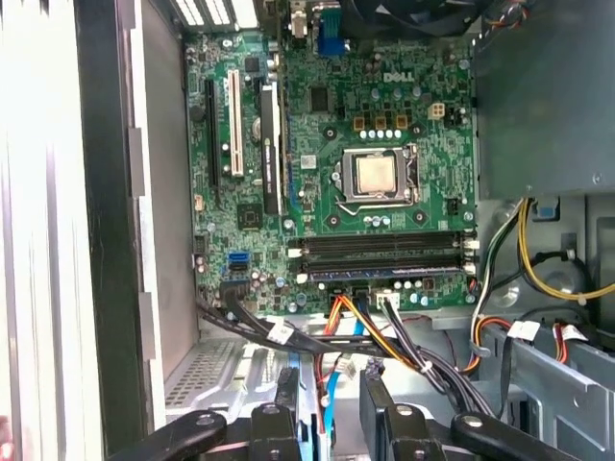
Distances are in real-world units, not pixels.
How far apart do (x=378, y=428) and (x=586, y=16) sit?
244 mm

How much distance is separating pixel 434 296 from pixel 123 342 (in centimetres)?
25.5

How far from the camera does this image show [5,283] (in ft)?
1.106

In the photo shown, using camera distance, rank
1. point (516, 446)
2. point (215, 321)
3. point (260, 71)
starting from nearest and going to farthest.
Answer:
point (516, 446)
point (215, 321)
point (260, 71)

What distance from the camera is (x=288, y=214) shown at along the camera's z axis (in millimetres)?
327

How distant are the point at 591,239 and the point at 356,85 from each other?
0.254 metres

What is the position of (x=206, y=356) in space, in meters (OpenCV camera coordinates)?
(-0.079, 0.094, 0.293)

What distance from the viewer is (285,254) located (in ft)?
1.077

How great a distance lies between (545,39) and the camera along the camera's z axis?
24.4 centimetres

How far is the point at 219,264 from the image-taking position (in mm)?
326

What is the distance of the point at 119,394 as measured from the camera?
0.170 meters

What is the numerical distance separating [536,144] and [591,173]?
2.22 inches

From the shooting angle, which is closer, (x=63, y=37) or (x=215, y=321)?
(x=215, y=321)

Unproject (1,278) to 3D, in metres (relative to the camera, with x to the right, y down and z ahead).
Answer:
(-0.275, 0.039, 0.337)

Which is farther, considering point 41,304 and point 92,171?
point 41,304

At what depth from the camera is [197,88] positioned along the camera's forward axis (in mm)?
321

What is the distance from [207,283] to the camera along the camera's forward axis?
32.5 cm

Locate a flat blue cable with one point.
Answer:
[332, 389]
